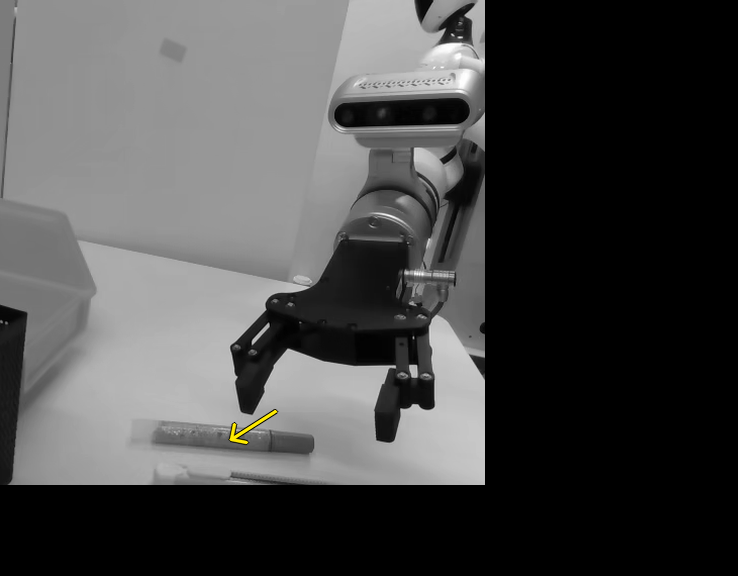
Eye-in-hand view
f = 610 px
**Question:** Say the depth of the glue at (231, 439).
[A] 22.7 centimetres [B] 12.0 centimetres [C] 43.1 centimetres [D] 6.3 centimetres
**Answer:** C

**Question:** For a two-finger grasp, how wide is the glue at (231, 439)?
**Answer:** 1.6 centimetres

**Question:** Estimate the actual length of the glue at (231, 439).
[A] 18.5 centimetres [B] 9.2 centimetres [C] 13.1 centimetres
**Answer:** C

